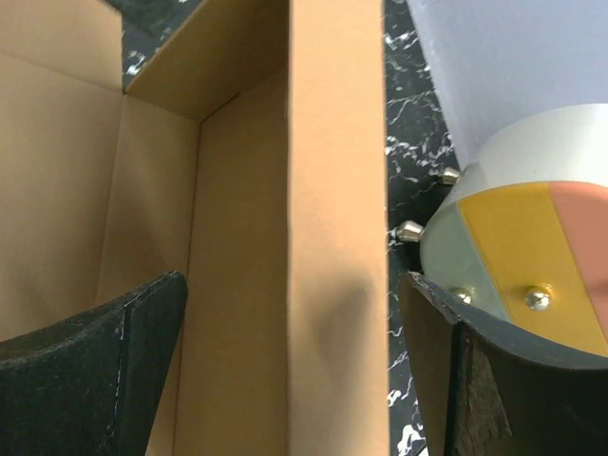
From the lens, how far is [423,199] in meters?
0.52

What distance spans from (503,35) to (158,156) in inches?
18.23

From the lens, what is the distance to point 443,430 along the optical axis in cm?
10.2

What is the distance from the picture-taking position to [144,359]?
0.11 metres

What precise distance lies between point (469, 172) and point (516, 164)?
0.07 meters

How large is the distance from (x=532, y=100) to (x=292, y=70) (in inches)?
18.99

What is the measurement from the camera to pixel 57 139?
0.860 ft

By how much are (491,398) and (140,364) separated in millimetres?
86

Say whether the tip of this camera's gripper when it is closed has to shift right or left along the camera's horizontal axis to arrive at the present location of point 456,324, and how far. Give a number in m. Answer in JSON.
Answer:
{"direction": "right", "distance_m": 0.040}

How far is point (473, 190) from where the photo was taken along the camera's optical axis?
38.2cm

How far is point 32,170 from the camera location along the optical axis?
0.823 ft

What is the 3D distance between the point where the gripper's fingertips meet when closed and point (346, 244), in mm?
26

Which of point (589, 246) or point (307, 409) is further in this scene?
point (589, 246)

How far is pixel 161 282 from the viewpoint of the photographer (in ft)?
0.43

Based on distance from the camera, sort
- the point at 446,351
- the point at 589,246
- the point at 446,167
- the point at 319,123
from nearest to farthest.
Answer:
the point at 446,351, the point at 319,123, the point at 589,246, the point at 446,167

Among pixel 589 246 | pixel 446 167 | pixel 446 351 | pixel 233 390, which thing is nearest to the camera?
pixel 446 351

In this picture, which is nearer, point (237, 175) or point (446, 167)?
point (237, 175)

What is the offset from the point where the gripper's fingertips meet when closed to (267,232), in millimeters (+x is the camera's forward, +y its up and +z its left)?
(96, 17, 17)

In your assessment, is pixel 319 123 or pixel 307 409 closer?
pixel 307 409

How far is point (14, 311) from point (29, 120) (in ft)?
0.38

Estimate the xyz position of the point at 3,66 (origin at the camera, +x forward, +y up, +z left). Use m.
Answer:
(0.249, 0.097, 0.181)

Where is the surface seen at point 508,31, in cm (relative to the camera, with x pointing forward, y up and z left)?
(51.4, 24.8, -25.8)

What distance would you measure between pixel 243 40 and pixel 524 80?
43.1 cm

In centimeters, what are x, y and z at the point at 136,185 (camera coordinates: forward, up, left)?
(29.0, 3.0, 11.8)

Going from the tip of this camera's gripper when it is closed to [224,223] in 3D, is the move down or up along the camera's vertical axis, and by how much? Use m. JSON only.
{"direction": "up", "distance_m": 0.022}

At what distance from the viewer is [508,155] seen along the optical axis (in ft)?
1.32

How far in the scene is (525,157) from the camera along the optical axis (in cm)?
37.6
